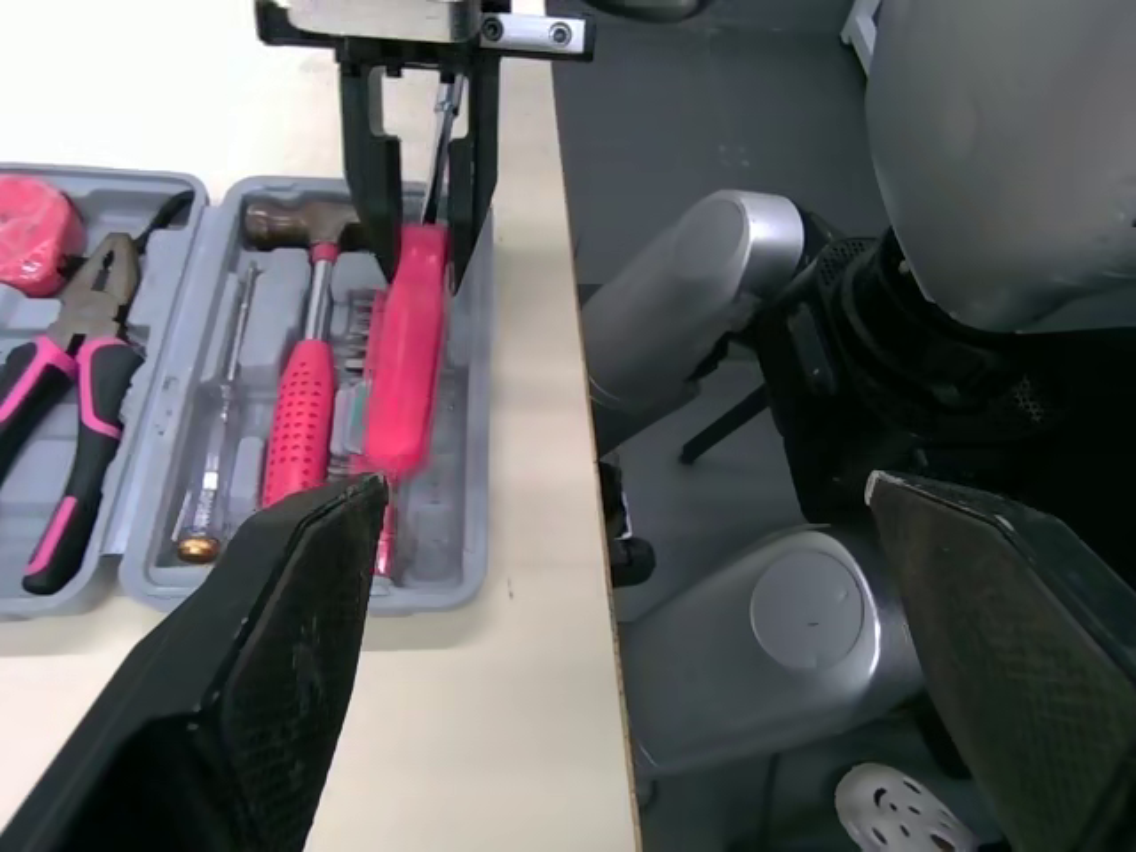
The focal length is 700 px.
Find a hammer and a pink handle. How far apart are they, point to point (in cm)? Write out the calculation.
Hammer: pixel (313, 226), depth ≈ 30.5 cm
Pink handle: pixel (306, 407), depth ≈ 25.6 cm
Difference across the image ≈ 8.2 cm
Depth difference = 30.5 − 25.6 = 4.9 cm
Straight-line distance = √(difference across the image² + depth difference²) = √(8.2² + 4.9²) = 9.6 cm
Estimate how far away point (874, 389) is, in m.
0.318
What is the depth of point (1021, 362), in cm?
30.5
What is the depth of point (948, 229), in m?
0.220
